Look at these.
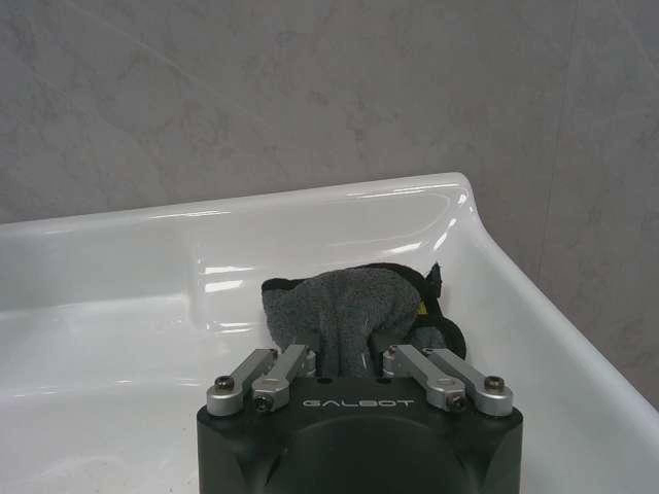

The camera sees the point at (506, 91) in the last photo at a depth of 27 centimetres.
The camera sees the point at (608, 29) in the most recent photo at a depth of 26 centimetres.
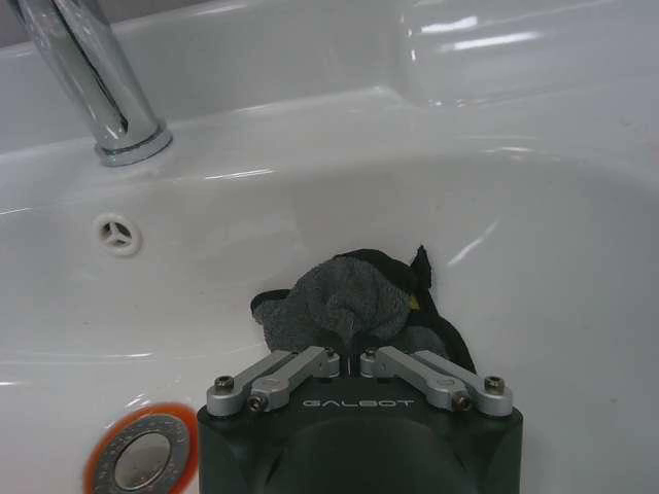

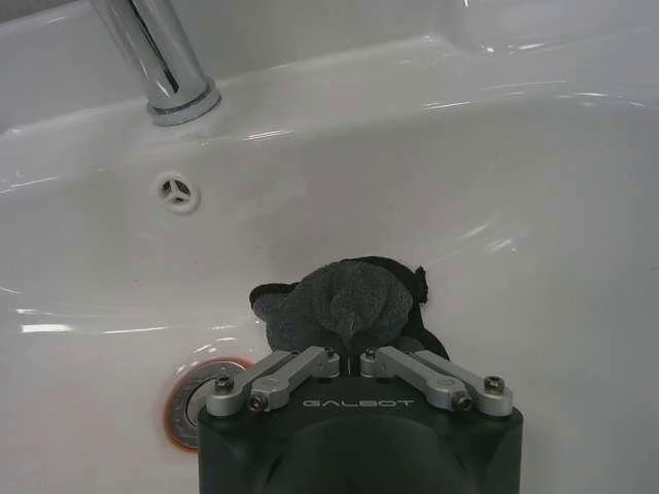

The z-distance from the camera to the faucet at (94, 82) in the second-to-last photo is 22 centimetres.
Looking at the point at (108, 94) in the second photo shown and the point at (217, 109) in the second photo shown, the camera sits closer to the point at (108, 94) in the second photo shown.
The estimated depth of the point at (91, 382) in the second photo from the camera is 27 centimetres.
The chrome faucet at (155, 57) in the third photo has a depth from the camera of 22 centimetres.
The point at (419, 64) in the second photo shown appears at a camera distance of 24 centimetres.
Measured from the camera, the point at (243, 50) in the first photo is 25 centimetres away.
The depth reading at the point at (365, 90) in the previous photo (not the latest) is 26 centimetres.
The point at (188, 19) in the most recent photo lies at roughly 22 centimetres from the camera.
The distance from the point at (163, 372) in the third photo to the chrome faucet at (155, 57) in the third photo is 23 centimetres.
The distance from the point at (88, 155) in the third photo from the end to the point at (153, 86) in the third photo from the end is 8 centimetres.
